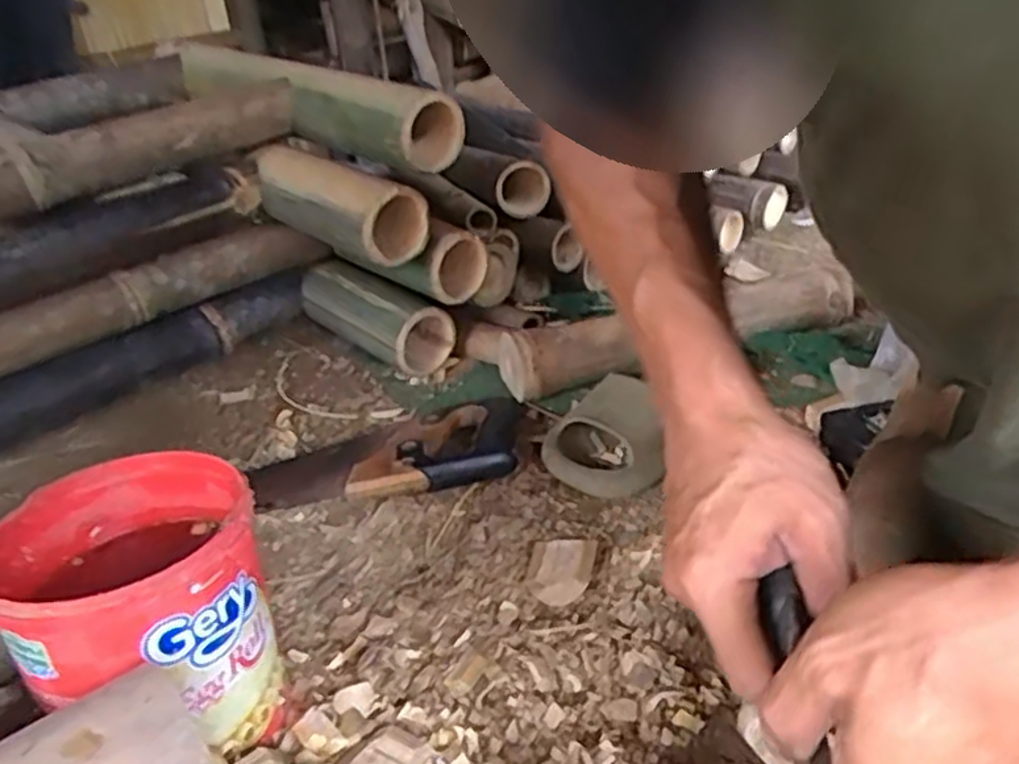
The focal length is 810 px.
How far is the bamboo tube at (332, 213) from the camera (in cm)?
81.9
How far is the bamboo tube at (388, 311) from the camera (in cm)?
88.9
